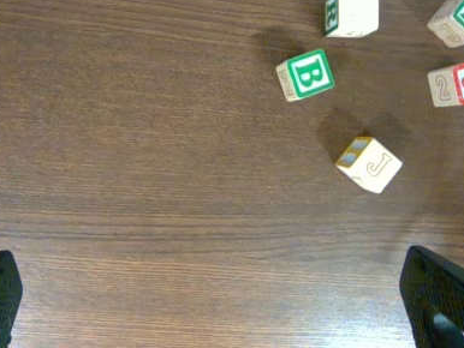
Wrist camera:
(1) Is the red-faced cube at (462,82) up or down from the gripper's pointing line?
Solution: Down
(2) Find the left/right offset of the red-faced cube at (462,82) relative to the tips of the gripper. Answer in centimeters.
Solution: Right by 18.9 cm
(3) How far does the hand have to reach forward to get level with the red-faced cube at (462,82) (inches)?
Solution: 8.3 in
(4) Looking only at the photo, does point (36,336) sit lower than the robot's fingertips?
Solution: Yes
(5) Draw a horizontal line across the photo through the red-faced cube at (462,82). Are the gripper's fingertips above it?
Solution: No
